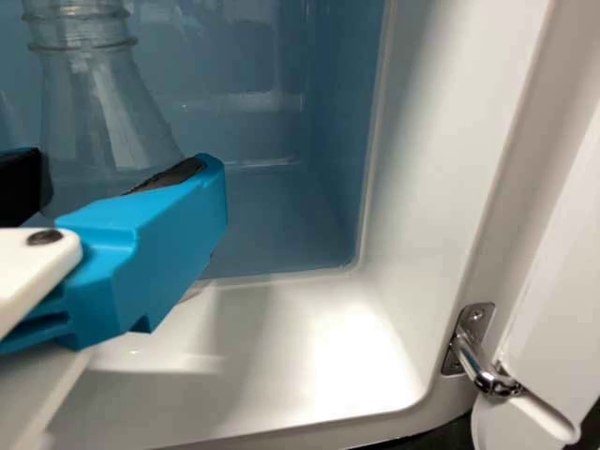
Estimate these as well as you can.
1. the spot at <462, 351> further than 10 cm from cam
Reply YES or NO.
YES.
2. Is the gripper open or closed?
The gripper is open, with its two fingers apart.
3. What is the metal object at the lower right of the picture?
A metal hinge.
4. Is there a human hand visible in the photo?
No, there is no human hand visible in the photo.
